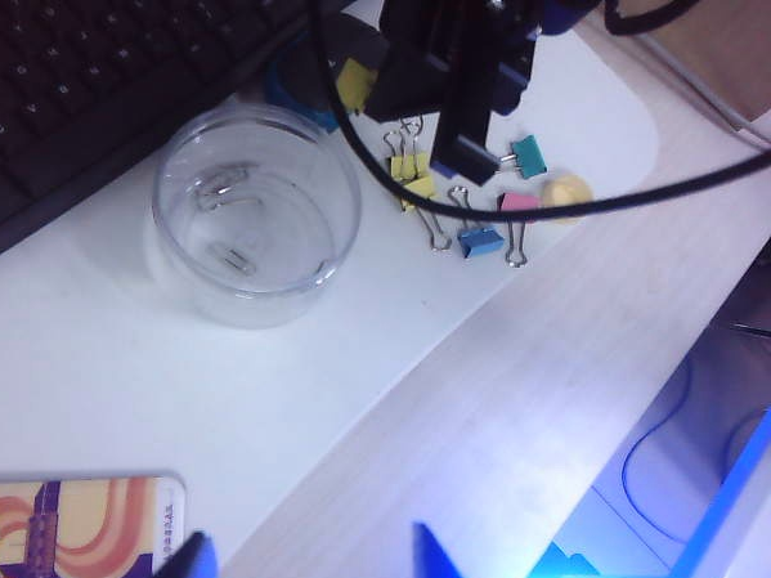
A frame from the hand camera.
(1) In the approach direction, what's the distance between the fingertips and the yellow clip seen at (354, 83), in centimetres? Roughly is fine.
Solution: 24
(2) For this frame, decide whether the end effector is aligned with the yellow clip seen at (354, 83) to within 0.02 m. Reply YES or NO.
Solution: NO.
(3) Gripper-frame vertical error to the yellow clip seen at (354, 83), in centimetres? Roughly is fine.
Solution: up by 4
